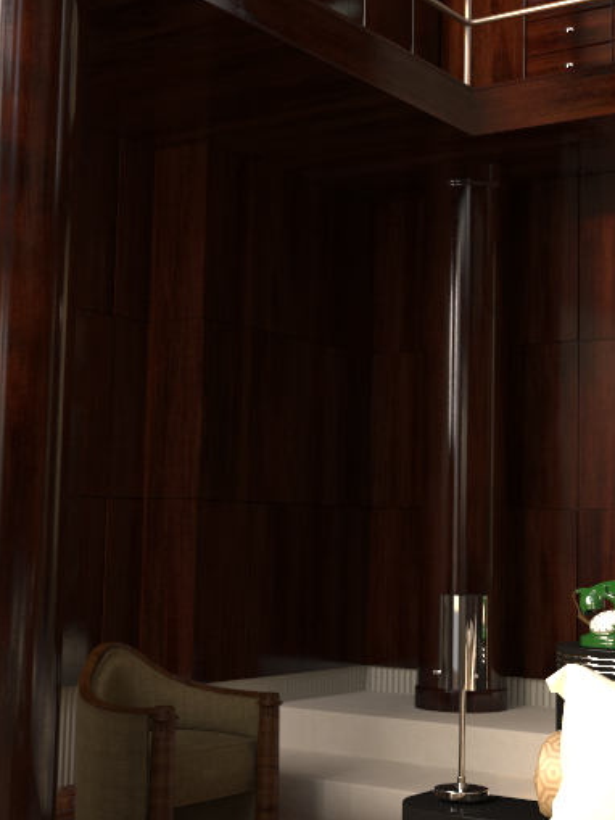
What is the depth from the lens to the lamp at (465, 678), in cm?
277.9
